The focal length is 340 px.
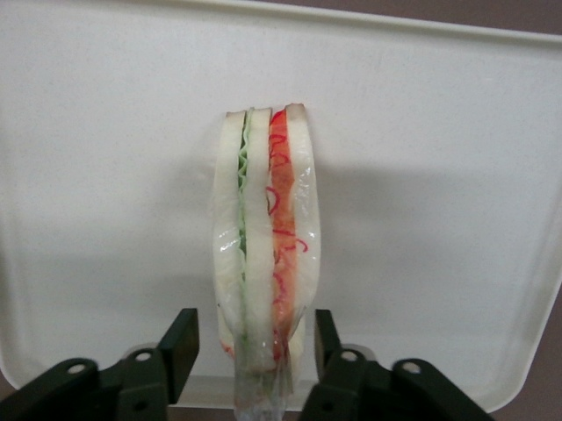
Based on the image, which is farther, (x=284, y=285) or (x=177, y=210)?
(x=177, y=210)

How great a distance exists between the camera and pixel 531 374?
0.27 m

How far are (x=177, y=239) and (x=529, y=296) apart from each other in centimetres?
24.9

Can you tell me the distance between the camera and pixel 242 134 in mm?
164

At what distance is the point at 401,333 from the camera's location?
0.817 ft

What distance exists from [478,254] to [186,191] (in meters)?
0.20

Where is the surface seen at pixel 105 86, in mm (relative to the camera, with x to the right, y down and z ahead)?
(-101, -73, 192)

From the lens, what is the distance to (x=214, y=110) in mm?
198

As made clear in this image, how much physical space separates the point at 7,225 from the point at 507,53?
0.32m

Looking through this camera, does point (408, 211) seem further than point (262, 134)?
Yes

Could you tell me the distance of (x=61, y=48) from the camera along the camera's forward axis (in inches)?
7.28

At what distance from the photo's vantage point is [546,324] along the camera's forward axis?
0.25 m

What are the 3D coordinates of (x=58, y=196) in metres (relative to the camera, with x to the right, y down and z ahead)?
(-0.139, -0.012, 0.209)

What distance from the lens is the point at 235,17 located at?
18.4cm

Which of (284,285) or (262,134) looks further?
(262,134)

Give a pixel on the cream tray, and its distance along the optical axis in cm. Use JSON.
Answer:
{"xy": [439, 132], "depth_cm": 20.6}

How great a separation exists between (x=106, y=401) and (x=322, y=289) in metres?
0.16

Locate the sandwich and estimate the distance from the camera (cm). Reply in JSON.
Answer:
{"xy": [267, 246], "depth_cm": 14.3}

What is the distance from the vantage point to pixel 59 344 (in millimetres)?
241
